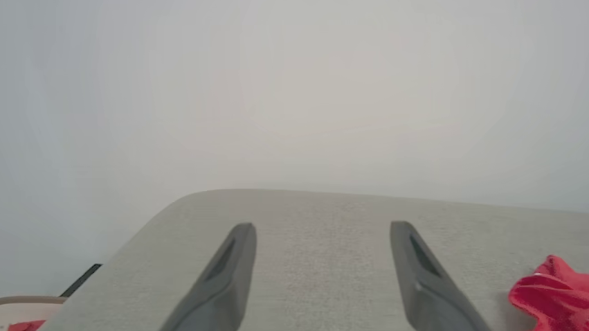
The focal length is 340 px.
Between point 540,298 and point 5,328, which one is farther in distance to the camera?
point 5,328

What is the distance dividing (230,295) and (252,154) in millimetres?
628

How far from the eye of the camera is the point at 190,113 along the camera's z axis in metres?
0.692

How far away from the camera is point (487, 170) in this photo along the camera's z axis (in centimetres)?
63.8

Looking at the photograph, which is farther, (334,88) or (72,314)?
(334,88)

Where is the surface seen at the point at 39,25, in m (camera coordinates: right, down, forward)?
(-0.469, -0.259, 0.663)

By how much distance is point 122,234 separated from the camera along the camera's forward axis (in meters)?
0.854

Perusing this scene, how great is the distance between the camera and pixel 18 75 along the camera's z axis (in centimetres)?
67.8

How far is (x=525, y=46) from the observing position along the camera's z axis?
0.542 meters

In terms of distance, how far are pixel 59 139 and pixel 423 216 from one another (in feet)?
2.495

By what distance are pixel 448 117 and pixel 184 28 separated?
502mm

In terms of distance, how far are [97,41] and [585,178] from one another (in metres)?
0.977

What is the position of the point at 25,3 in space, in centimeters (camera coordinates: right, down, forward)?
(-48.5, -29.3, 64.6)

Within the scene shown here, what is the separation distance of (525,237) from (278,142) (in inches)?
17.80

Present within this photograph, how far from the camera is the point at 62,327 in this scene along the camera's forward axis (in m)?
0.311

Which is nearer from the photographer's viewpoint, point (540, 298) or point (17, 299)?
point (540, 298)

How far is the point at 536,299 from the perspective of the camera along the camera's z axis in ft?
0.854

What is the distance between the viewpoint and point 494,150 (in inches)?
24.43

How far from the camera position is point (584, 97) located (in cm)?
55.9

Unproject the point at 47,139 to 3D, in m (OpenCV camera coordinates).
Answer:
(-0.519, -0.054, 0.756)

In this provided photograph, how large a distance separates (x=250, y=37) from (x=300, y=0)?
107 millimetres
